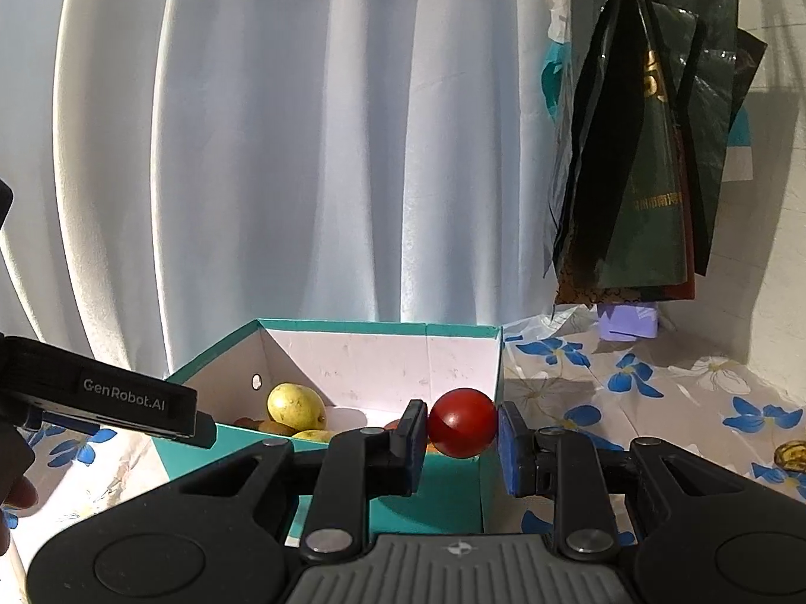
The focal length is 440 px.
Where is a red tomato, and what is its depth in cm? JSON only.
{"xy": [463, 421], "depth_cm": 13.4}
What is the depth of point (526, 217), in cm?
63.3
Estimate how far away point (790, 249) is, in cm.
43.2
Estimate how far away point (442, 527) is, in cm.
26.8
